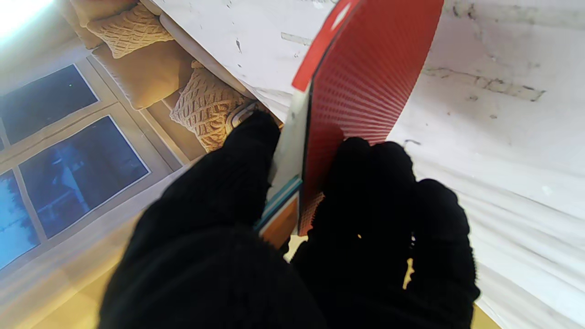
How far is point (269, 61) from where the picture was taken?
37.6 centimetres

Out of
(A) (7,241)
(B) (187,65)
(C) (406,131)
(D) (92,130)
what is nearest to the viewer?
(C) (406,131)

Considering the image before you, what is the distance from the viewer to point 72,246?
0.452m

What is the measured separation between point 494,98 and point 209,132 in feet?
1.714

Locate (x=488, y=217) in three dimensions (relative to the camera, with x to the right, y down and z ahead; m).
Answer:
(0.195, 0.050, 0.244)

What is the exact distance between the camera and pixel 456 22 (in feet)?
0.518

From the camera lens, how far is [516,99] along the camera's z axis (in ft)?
0.524

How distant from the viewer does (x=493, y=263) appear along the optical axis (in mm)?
283

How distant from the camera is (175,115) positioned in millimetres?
603

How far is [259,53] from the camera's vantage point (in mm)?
384

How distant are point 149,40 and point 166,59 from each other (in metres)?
0.123

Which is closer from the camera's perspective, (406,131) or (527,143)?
(527,143)

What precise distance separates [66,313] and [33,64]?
731mm

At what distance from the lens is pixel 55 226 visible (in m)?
0.468

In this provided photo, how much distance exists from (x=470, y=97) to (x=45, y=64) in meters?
1.029

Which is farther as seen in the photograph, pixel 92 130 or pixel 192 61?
pixel 192 61

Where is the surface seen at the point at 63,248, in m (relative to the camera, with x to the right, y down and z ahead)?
(-0.416, 0.150, 0.450)

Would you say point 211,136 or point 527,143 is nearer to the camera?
point 527,143

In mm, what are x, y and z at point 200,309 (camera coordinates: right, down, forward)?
(-18, 28, 48)

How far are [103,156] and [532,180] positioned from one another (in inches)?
27.41

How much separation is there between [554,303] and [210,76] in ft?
2.450

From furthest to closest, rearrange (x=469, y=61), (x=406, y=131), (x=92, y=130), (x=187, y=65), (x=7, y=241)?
(x=187, y=65) > (x=92, y=130) > (x=7, y=241) > (x=406, y=131) > (x=469, y=61)

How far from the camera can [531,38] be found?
135mm
